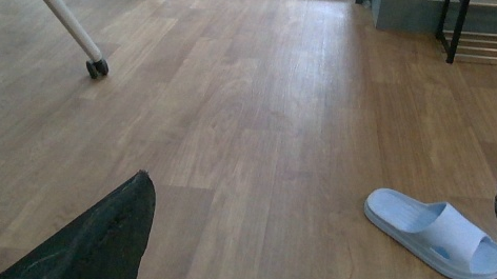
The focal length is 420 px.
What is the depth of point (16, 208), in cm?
71.1
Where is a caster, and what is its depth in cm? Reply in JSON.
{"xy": [98, 68], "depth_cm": 109.8}
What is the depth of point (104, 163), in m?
0.809
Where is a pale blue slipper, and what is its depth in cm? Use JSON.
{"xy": [433, 230], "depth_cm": 65.0}
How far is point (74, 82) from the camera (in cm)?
107.3
